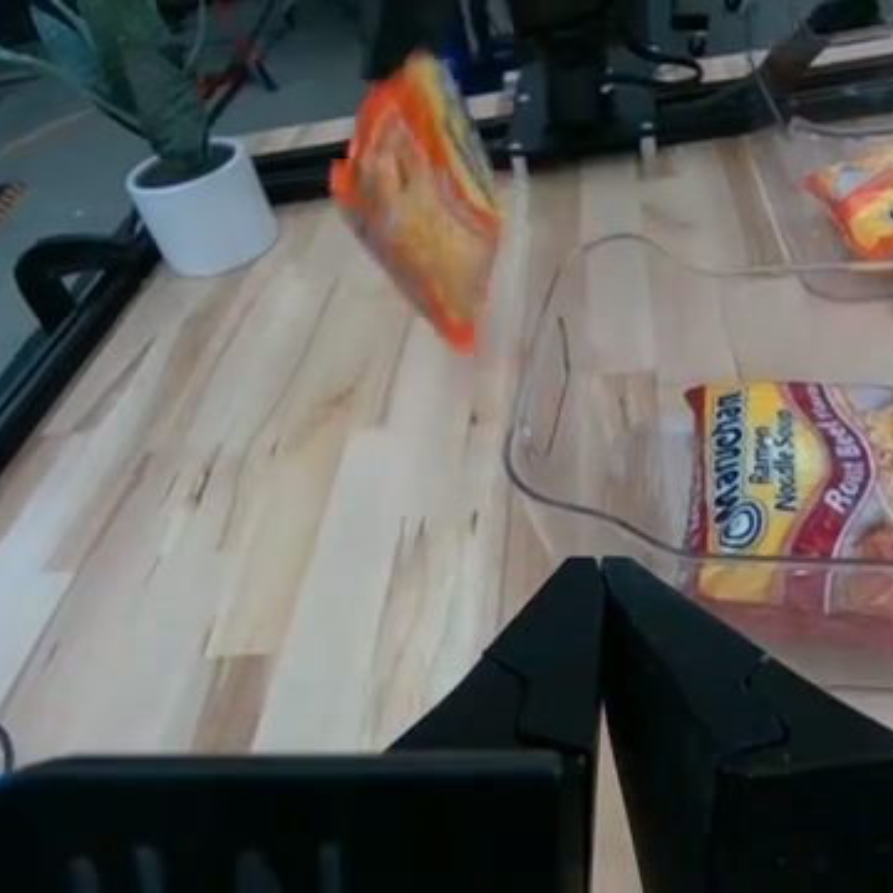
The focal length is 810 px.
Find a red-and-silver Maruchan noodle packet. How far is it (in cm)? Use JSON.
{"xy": [824, 475], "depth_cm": 32.7}
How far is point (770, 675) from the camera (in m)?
0.071
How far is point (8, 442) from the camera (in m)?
0.526
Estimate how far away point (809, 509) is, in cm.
32.0
